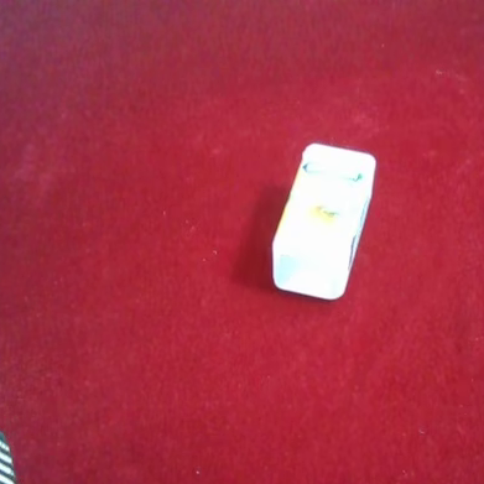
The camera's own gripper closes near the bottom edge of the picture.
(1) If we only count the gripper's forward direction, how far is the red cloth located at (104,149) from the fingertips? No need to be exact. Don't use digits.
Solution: Thirty-nine centimetres
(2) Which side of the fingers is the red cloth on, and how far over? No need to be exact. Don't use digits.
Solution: Left by thirteen centimetres
